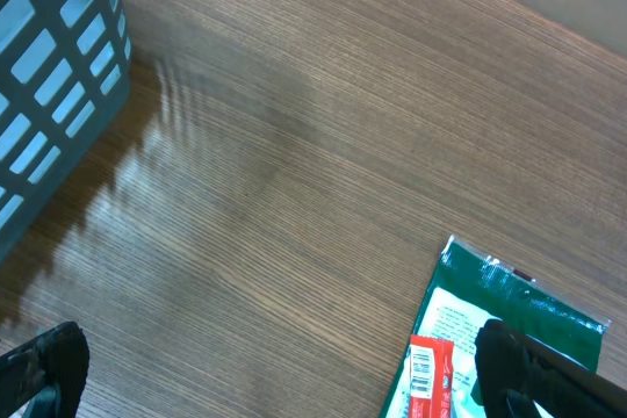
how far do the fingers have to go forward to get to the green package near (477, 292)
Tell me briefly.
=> Around 16.4 cm forward.
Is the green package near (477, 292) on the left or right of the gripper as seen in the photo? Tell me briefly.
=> Right, judging by the image.
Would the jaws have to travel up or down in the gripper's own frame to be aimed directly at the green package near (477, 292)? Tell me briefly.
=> Shift down.
